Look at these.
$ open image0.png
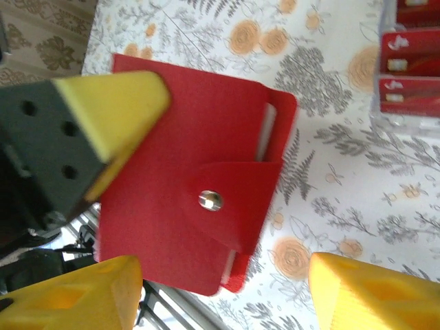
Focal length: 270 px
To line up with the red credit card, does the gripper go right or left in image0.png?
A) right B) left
A)
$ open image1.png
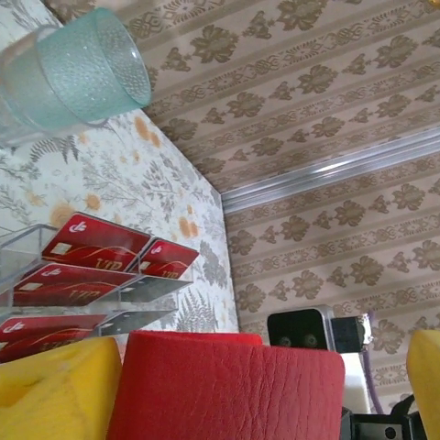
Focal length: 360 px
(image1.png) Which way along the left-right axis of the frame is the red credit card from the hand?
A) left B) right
A)
